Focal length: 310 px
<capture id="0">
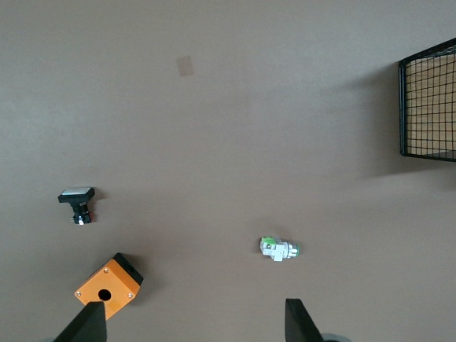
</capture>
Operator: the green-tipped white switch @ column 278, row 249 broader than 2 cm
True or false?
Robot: True.
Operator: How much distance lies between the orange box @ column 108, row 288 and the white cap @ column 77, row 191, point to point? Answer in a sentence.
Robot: The 3D distance between the orange box @ column 108, row 288 and the white cap @ column 77, row 191 comes to 17 cm.
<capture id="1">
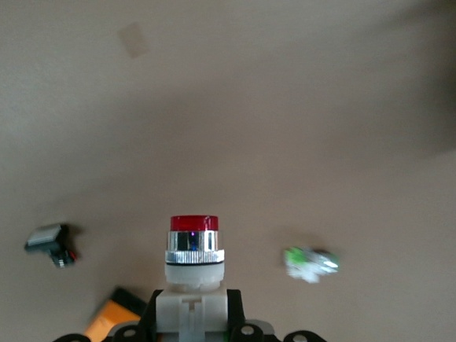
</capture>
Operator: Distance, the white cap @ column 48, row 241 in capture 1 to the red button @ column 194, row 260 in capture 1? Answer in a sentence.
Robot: The real-world distance between the white cap @ column 48, row 241 in capture 1 and the red button @ column 194, row 260 in capture 1 is approximately 33 cm.
